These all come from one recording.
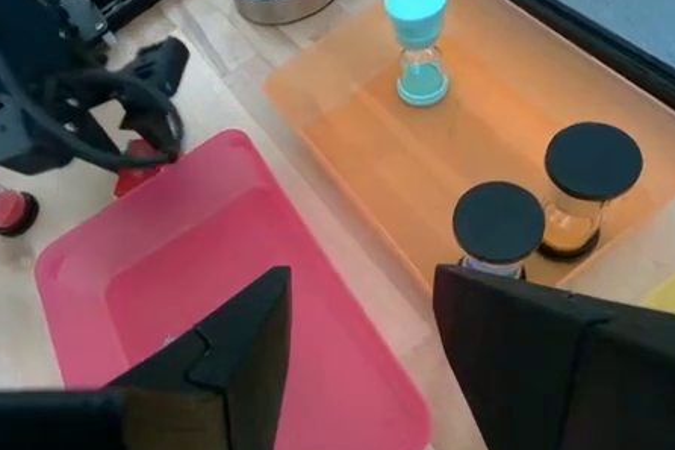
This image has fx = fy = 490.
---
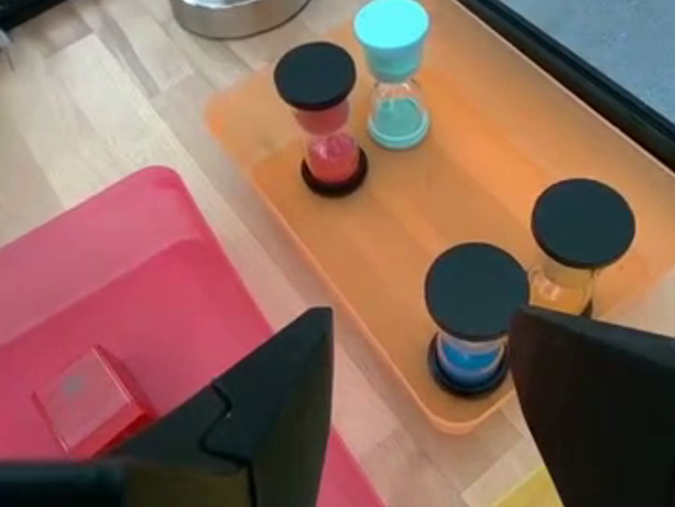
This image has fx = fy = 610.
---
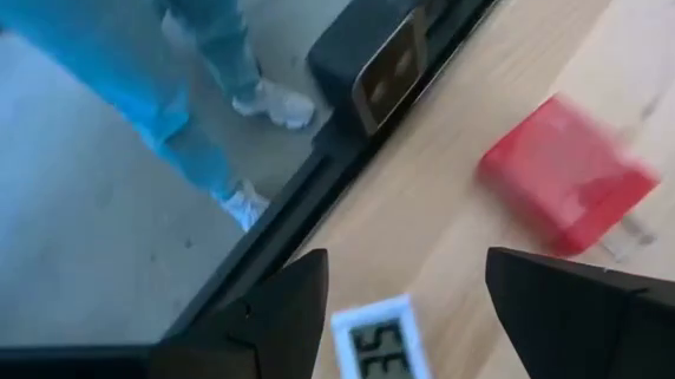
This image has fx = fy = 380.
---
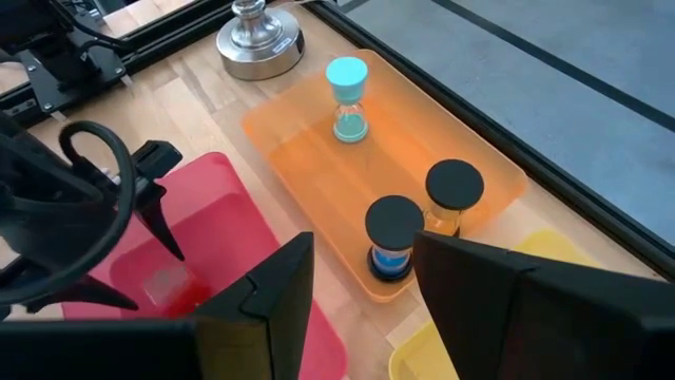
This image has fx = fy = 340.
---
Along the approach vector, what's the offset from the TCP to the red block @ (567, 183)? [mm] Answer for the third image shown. Along where the gripper points, the separation between its tips and the red block @ (567, 183) is 53 millimeters.
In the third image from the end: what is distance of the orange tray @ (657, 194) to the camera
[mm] In camera coordinates, the orange tray @ (657, 194) has a depth of 389 millimeters.
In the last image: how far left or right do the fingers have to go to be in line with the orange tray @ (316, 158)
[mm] With respect to the gripper tips, the lateral displacement of the orange tray @ (316, 158) is 37 millimeters left.
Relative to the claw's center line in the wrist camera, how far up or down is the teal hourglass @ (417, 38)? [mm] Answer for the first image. The TCP, moving up or down in the tool frame to center on the teal hourglass @ (417, 38), needs to go 45 millimeters up.
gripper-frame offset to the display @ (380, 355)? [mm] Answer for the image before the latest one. To touch the display @ (380, 355), the robot must shift its gripper 9 millimeters left, 64 millimeters down and 35 millimeters forward.
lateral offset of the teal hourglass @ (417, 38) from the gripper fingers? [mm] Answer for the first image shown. The lateral shift required before the jaws line up with the teal hourglass @ (417, 38) is 55 millimeters right.
